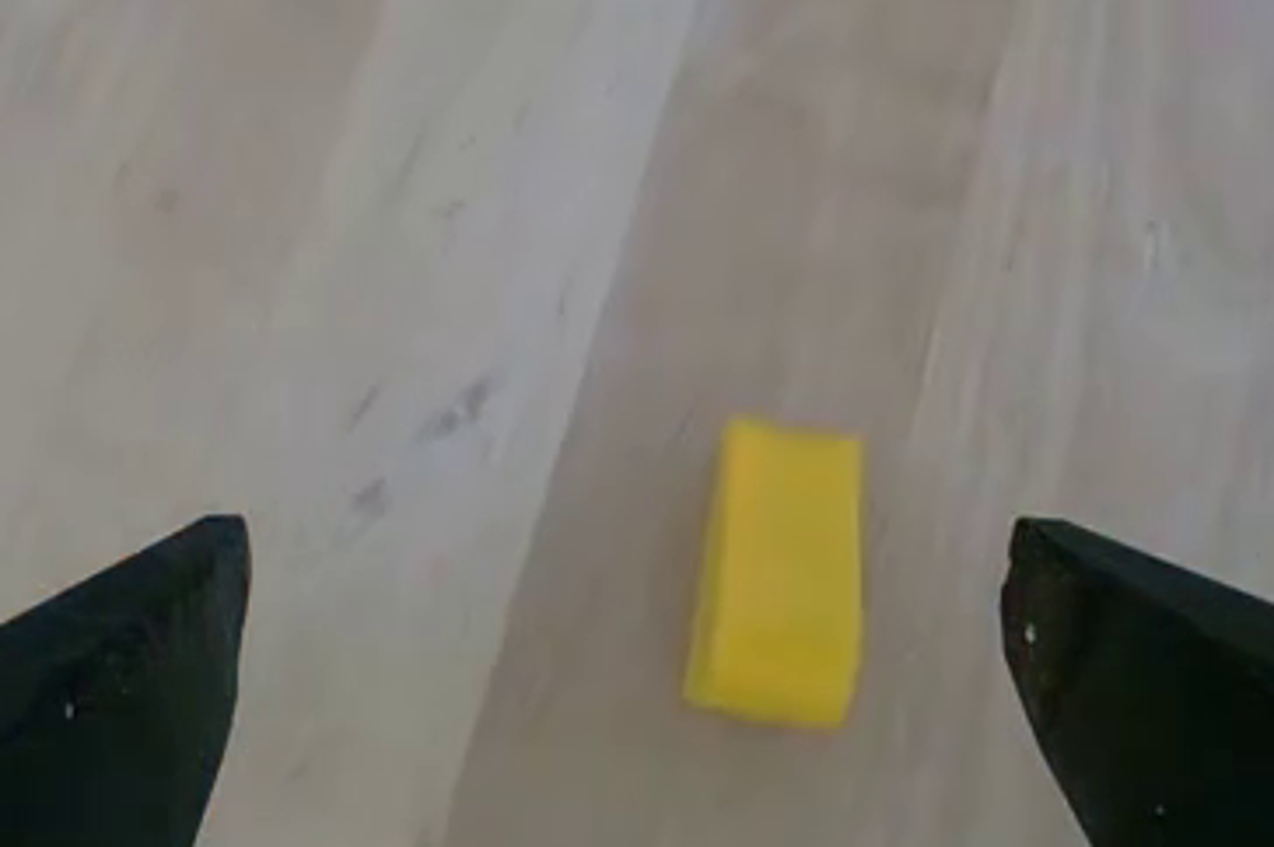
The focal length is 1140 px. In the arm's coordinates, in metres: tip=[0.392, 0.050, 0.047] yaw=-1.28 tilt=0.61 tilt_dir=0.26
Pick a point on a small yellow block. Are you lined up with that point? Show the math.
Small yellow block: at (778, 586)
Going straight down, the gripper lands at: (581, 584)
Offset right in the picture ≈ 0.023 m
Offset up in the picture ≈ -0.002 m
Picture right, in the arm's axes = (cos(yaw), sin(yaw)) = (cos(-1.28), sin(-1.28)) = (0.287, -0.958)
Picture up, in the arm's axes = (-sin(yaw), cos(yaw)) = (0.958, 0.287)
Move = offset right · picture right + offset up · picture up = 0.023 · (0.287, -0.958) + (-0.002) · (0.958, 0.287) = (0.005, -0.023) m
Goal = tip + move = (0.392, 0.050) + (0.005, -0.023) = (0.397, 0.027) m
Distance to move = √(0.005² + (-0.023)²) = 0.024 m
Lined up (within 0.02 m)? 0.024 ≥ 0.02, so no
